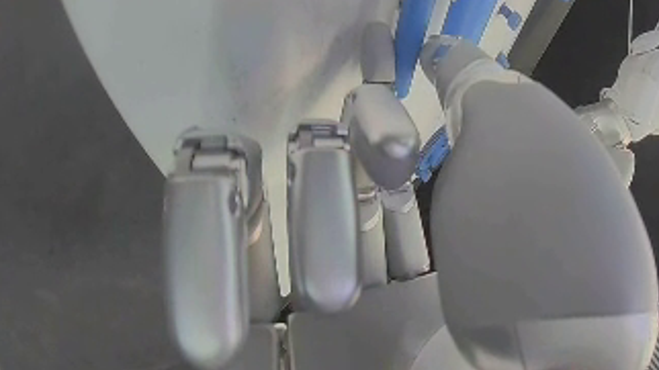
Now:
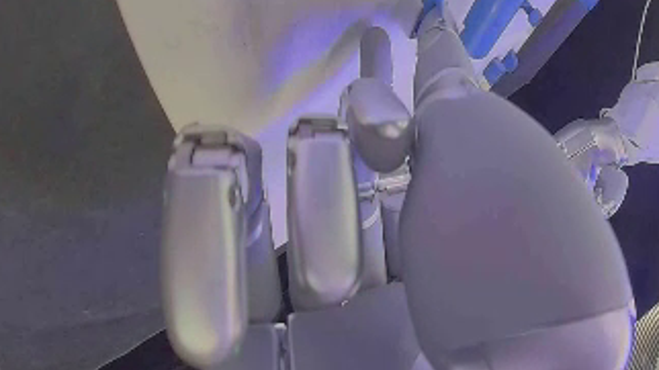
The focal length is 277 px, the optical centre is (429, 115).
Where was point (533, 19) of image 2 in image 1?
[512, 22]
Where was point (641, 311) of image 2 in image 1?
out of view
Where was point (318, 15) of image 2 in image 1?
[292, 82]
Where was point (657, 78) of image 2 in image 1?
[653, 48]
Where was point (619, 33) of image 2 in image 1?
[612, 8]
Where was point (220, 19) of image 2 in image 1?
[204, 110]
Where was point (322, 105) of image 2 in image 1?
hidden
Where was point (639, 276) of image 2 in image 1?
out of view
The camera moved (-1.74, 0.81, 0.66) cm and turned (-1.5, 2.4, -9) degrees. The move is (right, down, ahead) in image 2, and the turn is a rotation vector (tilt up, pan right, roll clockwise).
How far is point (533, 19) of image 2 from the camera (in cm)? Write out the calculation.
Same point in image 1: (512, 22)
Lens distortion: too large to triangulate
Depth ≈ 22.6 cm
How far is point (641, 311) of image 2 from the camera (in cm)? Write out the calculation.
Same point in image 1: out of view, so can't triangulate
Depth ≈ 82.3 cm
